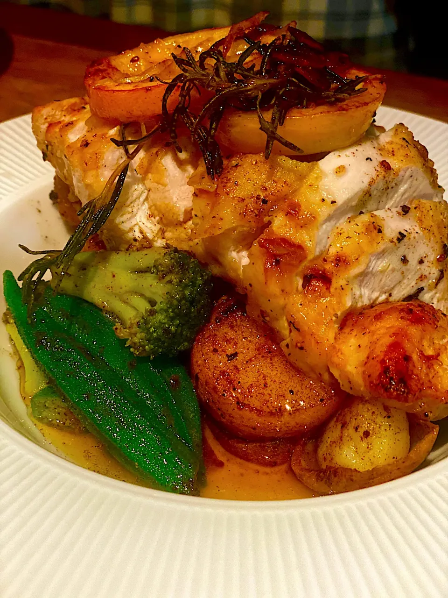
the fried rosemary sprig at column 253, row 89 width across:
36 mm
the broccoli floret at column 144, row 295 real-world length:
45 mm
